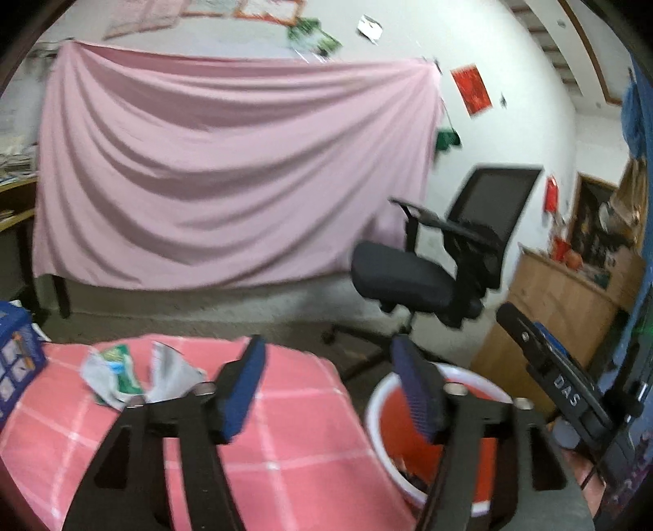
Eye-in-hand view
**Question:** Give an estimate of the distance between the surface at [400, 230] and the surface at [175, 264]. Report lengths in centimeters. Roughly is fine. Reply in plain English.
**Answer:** The estimated distance from the surface at [175, 264] to the surface at [400, 230] is 101 centimetres.

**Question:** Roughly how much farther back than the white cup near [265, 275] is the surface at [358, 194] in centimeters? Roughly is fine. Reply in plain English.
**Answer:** I can't spot any white cup.

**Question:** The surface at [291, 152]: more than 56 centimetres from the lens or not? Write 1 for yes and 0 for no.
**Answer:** 1

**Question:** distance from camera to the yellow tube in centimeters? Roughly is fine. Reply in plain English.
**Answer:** I can't see the yellow tube here.

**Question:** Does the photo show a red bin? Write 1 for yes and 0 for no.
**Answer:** 1

